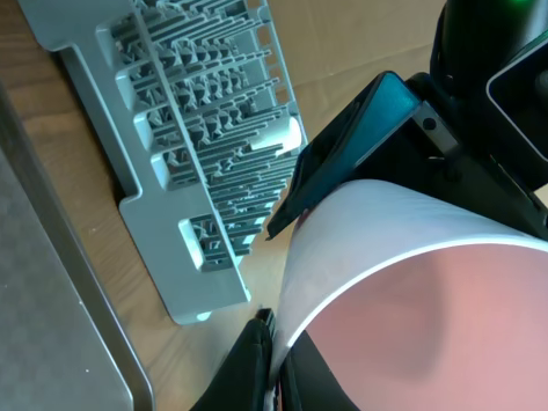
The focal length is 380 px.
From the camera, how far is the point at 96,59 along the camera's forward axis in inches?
12.80

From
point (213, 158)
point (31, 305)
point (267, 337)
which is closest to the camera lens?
point (267, 337)

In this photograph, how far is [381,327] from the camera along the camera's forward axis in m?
0.142

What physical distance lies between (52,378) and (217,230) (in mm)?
182

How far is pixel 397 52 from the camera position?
78.3 centimetres

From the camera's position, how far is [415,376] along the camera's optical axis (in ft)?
0.431

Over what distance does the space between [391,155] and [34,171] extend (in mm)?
269

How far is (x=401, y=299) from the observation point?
143mm

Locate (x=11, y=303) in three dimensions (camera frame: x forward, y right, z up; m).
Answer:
(0.263, -0.187, -0.070)

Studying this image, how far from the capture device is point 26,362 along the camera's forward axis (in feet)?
0.869

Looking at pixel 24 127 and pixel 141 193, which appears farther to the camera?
pixel 141 193

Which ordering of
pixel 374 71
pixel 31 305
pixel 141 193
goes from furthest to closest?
pixel 374 71, pixel 141 193, pixel 31 305

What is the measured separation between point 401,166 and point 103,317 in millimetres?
288

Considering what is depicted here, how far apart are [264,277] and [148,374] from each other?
362mm

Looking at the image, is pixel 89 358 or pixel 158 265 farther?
pixel 158 265

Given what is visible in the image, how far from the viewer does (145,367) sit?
1.245 ft

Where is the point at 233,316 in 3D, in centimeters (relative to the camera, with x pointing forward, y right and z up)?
(57.6, -6.2, -17.0)

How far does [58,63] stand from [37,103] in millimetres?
54

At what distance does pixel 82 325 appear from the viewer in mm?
316

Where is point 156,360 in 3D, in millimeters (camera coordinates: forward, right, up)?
(396, -124, -165)

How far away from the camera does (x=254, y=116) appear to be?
70.3cm

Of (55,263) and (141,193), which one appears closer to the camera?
(55,263)

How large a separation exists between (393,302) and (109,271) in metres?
0.298
